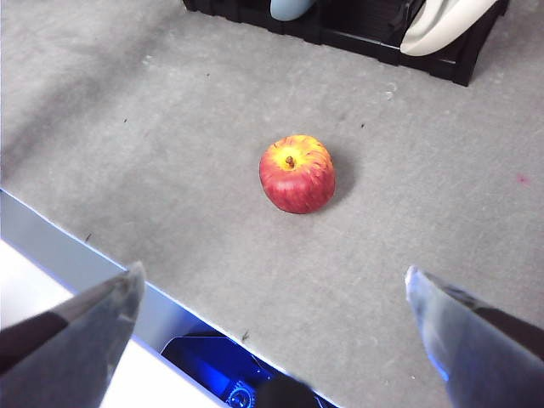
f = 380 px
### Give me the width of the apple located at (297,173), please. Answer in m. Leave out the unit.
0.067

### What distance is the apple located at (297,173) from the camera at (m)? Leave out the unit.
0.336

